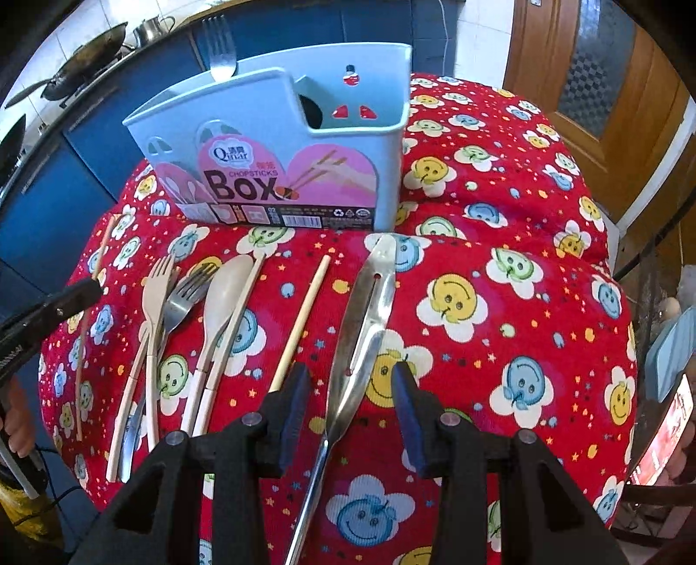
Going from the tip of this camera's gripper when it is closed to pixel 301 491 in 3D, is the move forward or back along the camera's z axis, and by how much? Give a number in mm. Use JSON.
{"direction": "back", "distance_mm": 25}

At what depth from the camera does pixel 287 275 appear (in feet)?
0.50

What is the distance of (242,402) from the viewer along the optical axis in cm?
12.6

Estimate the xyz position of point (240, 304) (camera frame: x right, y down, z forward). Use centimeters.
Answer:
(-6.2, 0.1, 14.4)

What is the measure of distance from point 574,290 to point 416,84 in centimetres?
31.5

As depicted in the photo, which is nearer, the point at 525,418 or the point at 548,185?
the point at 525,418

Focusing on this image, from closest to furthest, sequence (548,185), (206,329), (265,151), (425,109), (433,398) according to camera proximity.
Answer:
1. (433,398)
2. (265,151)
3. (206,329)
4. (548,185)
5. (425,109)

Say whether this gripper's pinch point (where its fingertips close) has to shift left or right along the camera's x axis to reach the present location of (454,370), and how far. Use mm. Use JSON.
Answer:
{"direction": "right", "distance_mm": 51}

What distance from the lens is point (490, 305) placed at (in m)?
0.13

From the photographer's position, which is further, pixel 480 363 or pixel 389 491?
pixel 480 363

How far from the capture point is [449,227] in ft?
0.58

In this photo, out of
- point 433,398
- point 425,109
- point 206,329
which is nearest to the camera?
point 433,398

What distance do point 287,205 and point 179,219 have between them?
0.405ft

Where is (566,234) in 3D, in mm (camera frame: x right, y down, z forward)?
(180, -57, 162)

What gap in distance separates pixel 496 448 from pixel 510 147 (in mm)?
258

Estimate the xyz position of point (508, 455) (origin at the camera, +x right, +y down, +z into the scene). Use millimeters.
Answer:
(50, 48, 62)

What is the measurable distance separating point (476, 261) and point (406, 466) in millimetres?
118

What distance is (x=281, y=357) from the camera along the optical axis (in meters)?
0.13

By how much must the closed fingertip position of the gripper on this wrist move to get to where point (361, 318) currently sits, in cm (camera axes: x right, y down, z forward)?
(0.5, -2.8, 0.7)

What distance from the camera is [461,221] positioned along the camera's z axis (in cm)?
17.6

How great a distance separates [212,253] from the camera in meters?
0.17

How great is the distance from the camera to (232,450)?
0.202 feet

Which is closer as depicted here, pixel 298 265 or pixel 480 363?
pixel 480 363

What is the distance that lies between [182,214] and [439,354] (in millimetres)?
254

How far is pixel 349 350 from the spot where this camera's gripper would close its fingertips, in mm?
12

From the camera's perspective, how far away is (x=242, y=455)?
0.06 metres

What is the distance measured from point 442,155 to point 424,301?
135 mm
